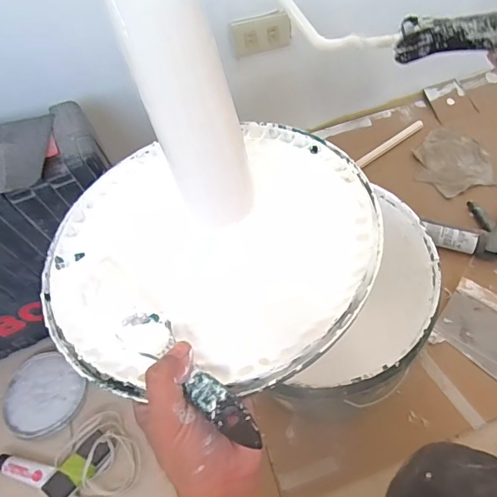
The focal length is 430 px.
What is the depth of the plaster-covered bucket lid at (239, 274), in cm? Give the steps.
Opposite edges: (44, 261), (381, 261)
Real size ~ 30.7 cm
Size in pixels = 381 - 44 = 337 px
Distance from the camera = focal length * real size / size in pixels = 430 * 30.7 / 337 = 39.2 cm
